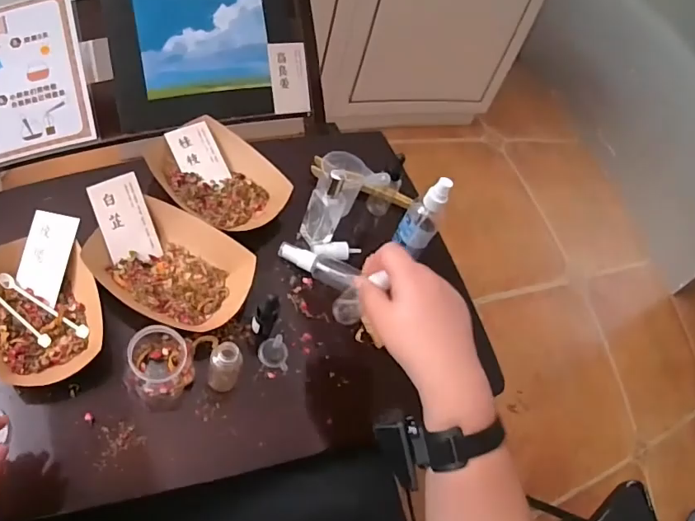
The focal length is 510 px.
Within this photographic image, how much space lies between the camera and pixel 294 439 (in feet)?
1.56

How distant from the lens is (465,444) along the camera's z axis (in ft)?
1.25

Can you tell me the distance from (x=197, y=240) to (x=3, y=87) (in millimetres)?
335

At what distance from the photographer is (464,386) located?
39.3 cm

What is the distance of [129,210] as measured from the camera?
51.4cm

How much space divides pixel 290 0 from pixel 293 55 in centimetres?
8.3

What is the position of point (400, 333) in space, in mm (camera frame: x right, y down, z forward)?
(44, 57, 410)

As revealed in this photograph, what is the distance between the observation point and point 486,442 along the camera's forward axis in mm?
387

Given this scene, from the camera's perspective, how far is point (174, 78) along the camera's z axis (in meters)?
0.61

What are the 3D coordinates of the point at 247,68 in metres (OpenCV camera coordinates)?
(-0.119, -0.265, 0.654)

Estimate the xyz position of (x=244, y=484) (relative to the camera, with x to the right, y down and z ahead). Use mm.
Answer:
(-100, 234, 487)

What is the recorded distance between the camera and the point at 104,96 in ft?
1.89

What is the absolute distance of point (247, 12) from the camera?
24.84 inches

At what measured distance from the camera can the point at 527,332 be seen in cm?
151.9
